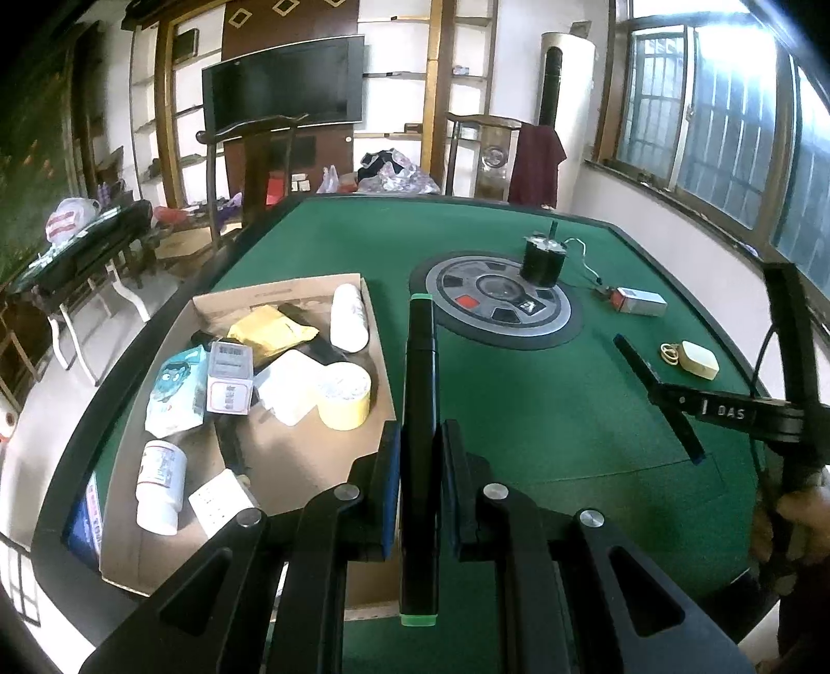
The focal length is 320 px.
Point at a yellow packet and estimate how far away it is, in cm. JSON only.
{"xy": [266, 331], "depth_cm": 25.4}
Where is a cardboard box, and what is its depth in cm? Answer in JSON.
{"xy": [295, 462], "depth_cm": 19.7}
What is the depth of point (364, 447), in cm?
21.1
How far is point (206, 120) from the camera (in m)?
1.438
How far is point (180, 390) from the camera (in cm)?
19.1
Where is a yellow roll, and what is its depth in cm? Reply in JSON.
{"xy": [344, 387], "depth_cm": 21.2}
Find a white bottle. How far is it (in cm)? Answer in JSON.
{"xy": [350, 333], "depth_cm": 26.2}
